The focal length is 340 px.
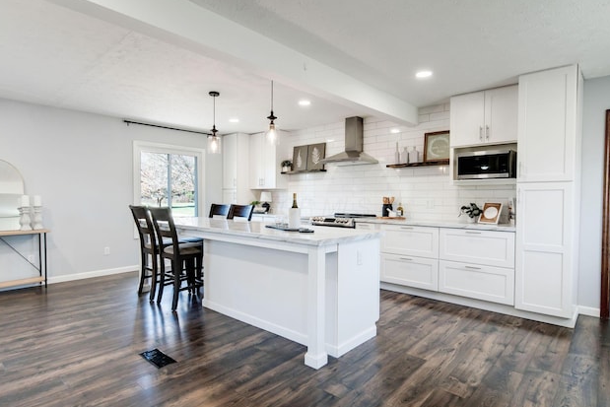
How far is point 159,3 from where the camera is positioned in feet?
6.72

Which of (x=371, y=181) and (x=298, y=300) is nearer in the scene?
(x=298, y=300)

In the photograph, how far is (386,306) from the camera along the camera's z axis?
3718 millimetres

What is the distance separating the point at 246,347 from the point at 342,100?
2.47 meters

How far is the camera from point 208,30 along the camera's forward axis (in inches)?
90.2

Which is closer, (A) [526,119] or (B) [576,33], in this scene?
(B) [576,33]

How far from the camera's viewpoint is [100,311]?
11.5 ft

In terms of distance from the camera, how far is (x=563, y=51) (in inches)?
113

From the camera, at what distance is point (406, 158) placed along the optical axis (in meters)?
4.66

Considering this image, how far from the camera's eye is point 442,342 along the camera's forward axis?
2.81 m

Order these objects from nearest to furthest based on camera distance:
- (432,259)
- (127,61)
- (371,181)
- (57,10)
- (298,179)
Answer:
(57,10), (127,61), (432,259), (371,181), (298,179)

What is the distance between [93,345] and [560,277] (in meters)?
4.12

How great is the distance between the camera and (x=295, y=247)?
247cm

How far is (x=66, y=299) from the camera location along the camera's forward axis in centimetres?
394

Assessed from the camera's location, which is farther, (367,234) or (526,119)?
(526,119)

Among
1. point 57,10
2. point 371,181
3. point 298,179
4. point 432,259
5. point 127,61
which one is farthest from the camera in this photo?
point 298,179

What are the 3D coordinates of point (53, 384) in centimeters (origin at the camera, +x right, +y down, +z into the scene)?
(-158, 114, 216)

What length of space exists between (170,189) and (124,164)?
34.8 inches

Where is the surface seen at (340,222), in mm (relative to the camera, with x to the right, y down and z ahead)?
(487, 258, 4698)

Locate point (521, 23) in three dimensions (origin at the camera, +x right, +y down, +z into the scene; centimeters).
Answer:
(152, -127, 241)

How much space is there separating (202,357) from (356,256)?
1.37m

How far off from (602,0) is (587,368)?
8.01ft

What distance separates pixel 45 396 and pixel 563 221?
13.8 ft
